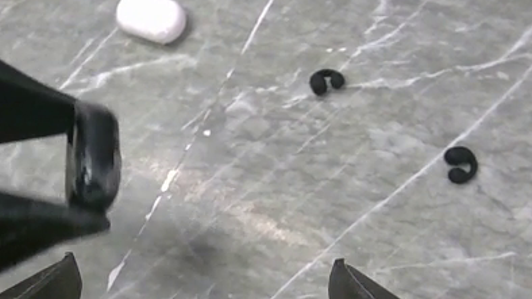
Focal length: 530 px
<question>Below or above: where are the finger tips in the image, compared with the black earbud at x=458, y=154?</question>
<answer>below</answer>
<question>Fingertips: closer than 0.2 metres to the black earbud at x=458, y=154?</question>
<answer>no</answer>
